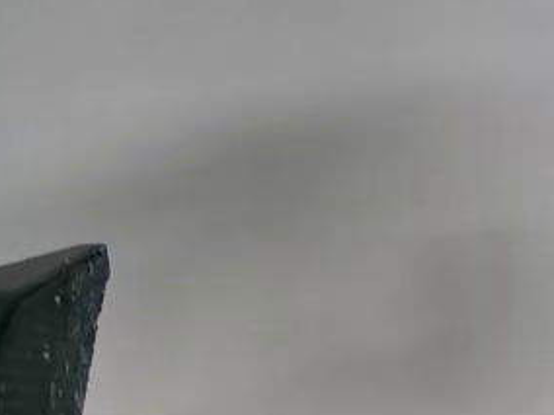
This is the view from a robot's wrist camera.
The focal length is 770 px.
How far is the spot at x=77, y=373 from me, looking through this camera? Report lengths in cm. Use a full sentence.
In this image, the depth of the spot at x=77, y=373 is roughly 9.2 cm.
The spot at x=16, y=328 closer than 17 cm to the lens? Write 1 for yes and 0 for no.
1
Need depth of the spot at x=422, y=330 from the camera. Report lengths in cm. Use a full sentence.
The distance between the lens and the spot at x=422, y=330 is 12.6 cm.
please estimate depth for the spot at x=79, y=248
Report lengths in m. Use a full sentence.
The spot at x=79, y=248 has a depth from the camera of 0.103 m.
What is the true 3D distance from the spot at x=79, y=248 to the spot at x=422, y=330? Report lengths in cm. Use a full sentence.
The spot at x=422, y=330 lies at a distance from the spot at x=79, y=248 of about 5.8 cm.
